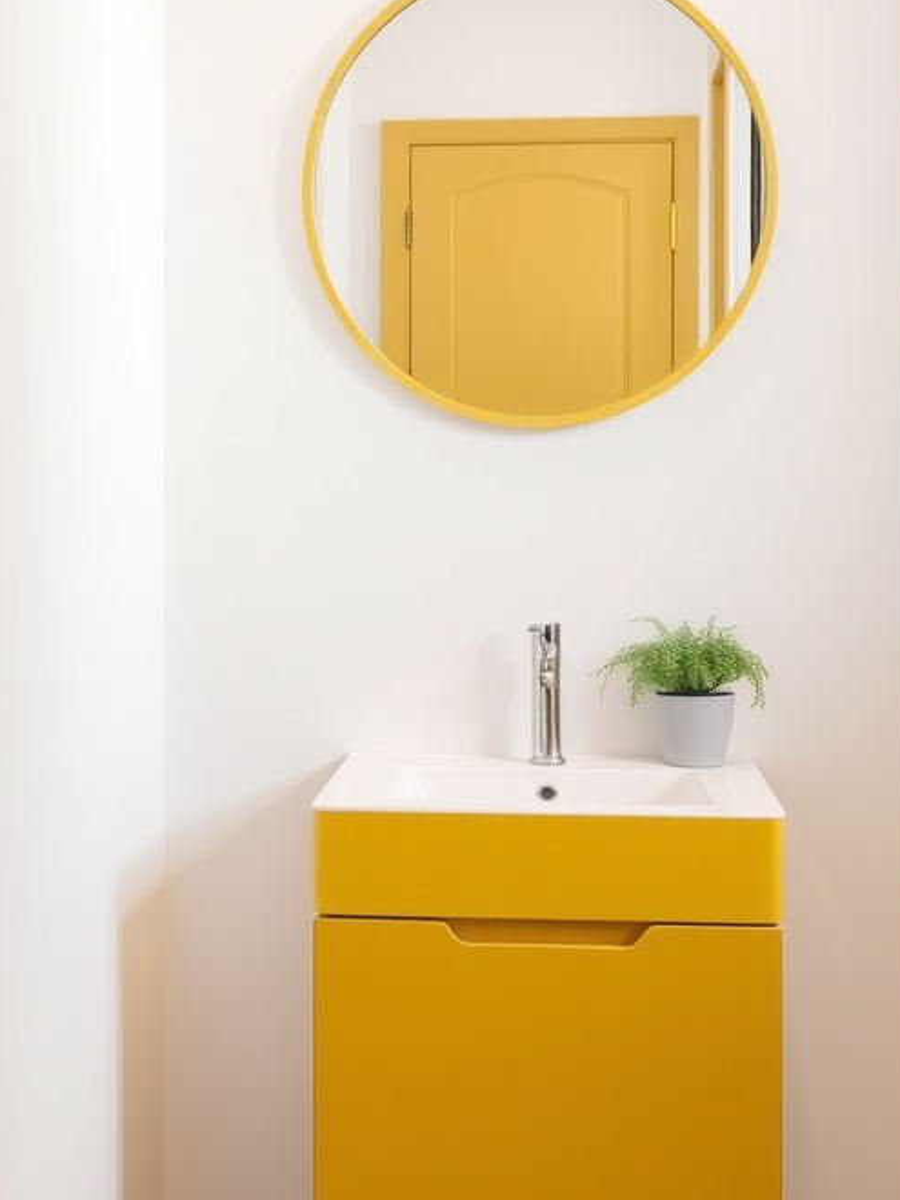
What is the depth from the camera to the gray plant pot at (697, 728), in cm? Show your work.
Edges: (653, 706), (735, 706)
Physical size across the view ≈ 10.8 cm
Size in pixels = 735 − 653 = 82 px
Focal length ≈ 2060 px
Depth = focal length × physical size ÷ size in pixels = 2060 × 10.8 ÷ 82 = 271.3 cm
